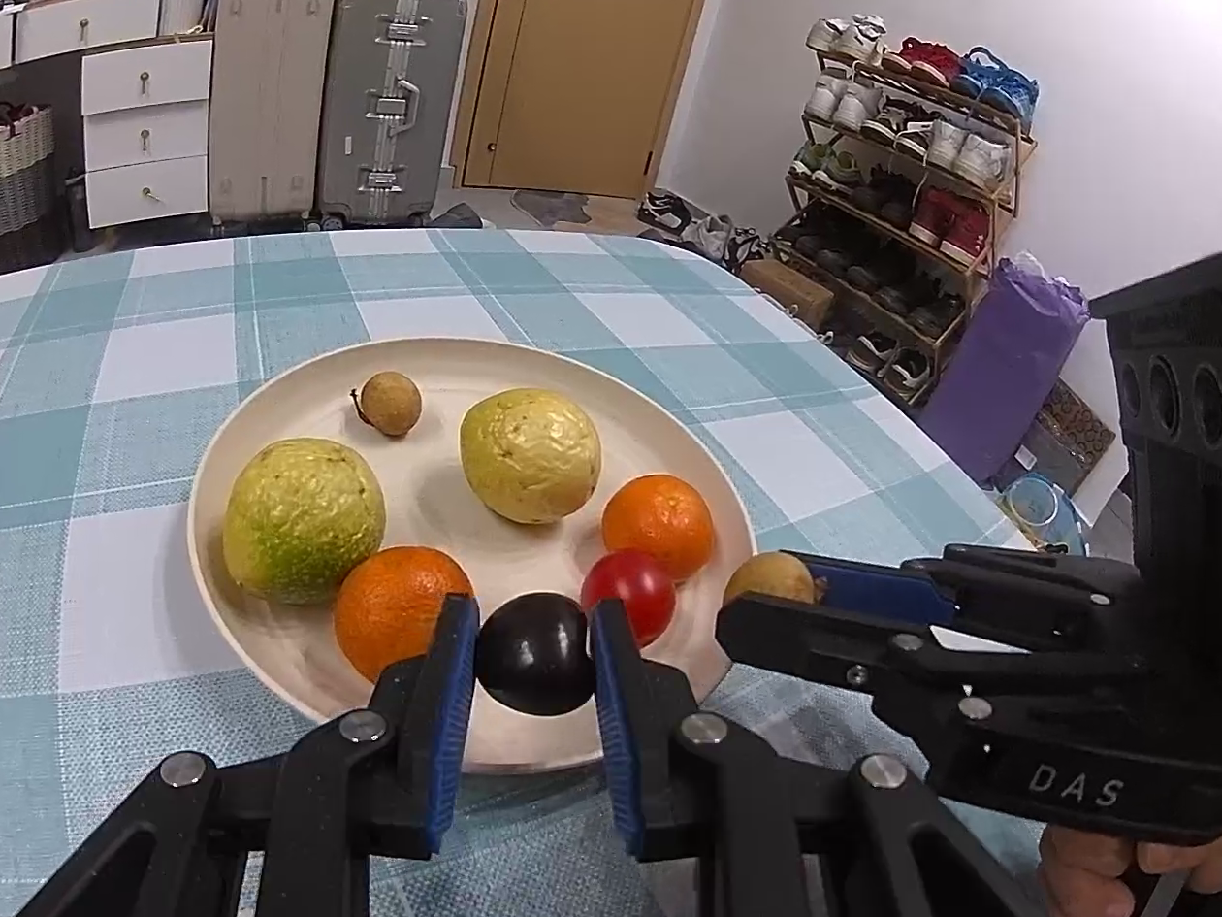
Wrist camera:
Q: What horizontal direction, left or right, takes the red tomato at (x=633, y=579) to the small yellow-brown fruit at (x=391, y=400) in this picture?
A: left
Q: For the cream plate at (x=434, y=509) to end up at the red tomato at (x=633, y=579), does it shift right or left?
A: right
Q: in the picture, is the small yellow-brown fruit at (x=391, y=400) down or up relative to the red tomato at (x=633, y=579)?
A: up
